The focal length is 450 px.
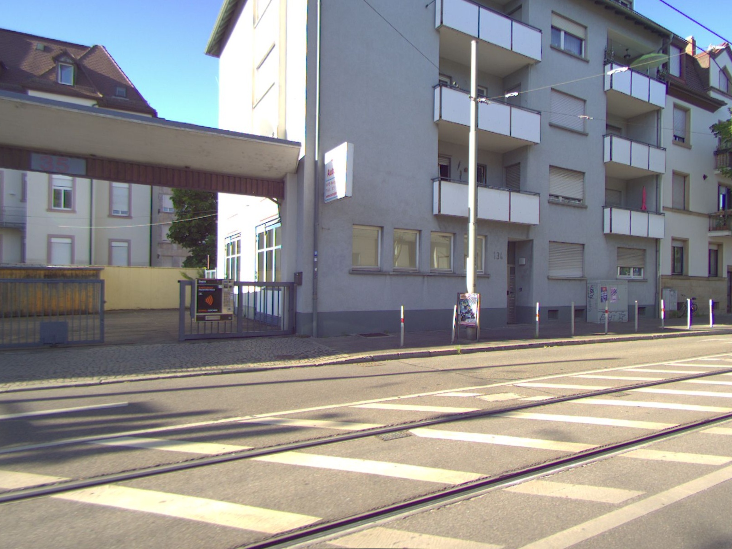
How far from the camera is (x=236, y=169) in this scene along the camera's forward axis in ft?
40.1

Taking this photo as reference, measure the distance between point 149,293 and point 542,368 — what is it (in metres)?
21.5

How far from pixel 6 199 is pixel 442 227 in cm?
2978

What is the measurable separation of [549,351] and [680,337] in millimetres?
5687

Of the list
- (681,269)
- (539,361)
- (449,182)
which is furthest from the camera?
(681,269)

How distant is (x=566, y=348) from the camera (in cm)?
1107

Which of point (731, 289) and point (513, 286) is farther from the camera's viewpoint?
point (731, 289)

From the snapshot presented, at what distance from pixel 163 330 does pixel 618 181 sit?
67.8ft

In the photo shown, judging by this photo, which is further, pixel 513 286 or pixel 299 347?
pixel 513 286

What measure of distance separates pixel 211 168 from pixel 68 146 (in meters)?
3.11

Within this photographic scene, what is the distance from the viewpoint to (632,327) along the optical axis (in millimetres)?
14975

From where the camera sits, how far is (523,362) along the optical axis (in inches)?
342

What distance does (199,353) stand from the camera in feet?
30.5

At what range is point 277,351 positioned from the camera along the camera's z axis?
9.79m

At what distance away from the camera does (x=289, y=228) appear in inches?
496

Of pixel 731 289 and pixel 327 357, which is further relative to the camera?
pixel 731 289

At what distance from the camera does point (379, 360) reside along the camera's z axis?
9595 mm

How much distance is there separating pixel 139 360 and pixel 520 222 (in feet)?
42.9

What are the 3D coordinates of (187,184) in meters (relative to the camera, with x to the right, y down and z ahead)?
(-4.53, -2.19, 11.54)

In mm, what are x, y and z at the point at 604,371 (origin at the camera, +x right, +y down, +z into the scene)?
(4120, 1606, 7684)

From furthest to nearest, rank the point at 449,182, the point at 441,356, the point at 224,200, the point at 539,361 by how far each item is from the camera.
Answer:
the point at 224,200 → the point at 449,182 → the point at 441,356 → the point at 539,361

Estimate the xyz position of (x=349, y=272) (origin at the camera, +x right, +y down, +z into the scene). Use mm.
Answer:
(-468, -47, 12909)

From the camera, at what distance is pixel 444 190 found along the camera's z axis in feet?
46.4
